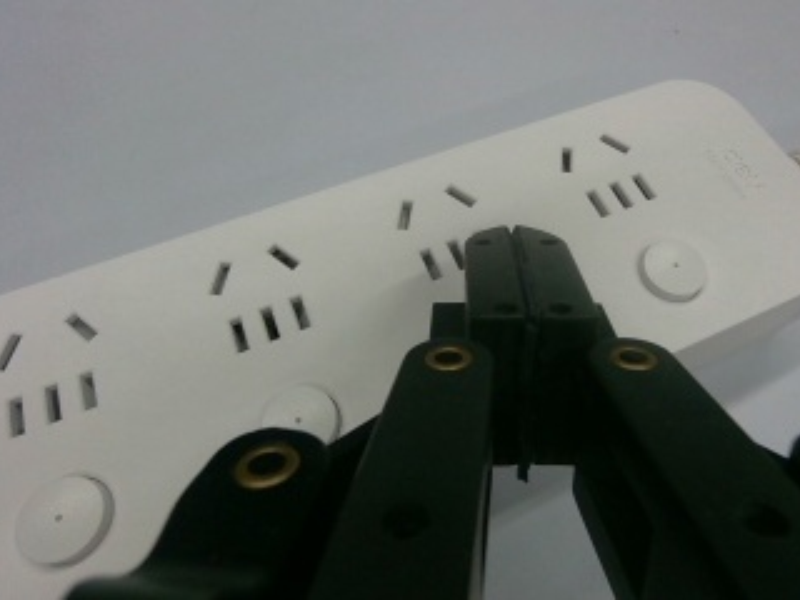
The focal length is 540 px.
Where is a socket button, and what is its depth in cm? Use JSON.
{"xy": [673, 271], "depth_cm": 12.2}
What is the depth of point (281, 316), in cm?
11.3
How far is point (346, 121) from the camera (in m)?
0.182
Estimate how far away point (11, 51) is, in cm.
19.3
